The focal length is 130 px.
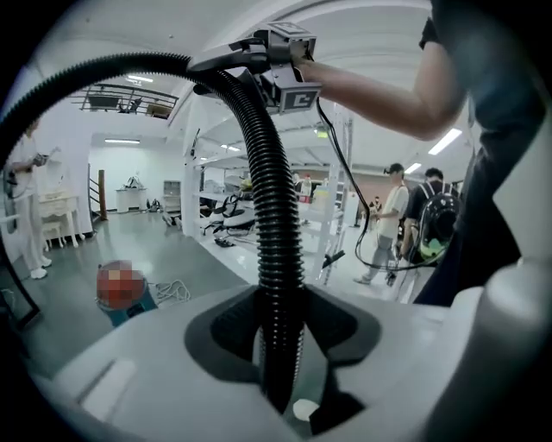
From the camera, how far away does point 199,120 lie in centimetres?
159.0

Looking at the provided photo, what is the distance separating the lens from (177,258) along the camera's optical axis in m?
1.29

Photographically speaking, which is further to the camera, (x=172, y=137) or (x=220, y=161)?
(x=172, y=137)

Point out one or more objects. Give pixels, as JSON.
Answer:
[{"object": "hose", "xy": [277, 216]}]

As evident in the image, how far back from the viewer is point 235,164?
1655mm

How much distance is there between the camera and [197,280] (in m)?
1.05

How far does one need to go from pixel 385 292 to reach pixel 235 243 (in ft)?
7.06

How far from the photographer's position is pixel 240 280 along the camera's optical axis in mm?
1139

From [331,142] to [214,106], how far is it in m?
2.97

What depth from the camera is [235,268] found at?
1588 mm

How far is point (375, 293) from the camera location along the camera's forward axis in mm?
1457

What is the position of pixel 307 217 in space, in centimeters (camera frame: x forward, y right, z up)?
(73.5, 16.1, 2.3)

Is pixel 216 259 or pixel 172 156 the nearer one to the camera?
pixel 216 259

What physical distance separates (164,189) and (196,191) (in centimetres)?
385.9

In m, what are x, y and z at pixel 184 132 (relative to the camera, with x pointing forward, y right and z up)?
(3.075, -2.992, 2.791)

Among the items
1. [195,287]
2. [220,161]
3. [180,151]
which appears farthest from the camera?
[180,151]

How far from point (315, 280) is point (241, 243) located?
2.314 feet

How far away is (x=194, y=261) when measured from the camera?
132.0cm
